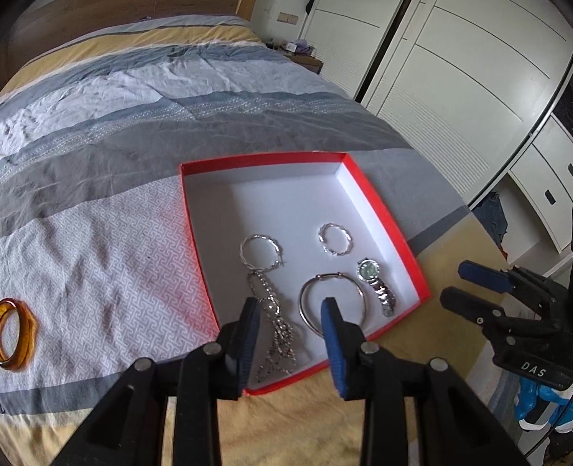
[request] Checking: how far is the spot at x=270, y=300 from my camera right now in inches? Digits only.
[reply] 8
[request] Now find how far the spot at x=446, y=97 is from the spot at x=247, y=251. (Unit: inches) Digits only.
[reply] 48
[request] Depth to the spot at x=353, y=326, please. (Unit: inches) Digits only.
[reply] 4
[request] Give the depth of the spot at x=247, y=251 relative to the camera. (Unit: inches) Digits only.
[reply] 9
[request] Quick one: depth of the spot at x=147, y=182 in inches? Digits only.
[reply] 9
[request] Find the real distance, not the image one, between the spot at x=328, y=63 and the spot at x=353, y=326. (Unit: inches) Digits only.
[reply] 70
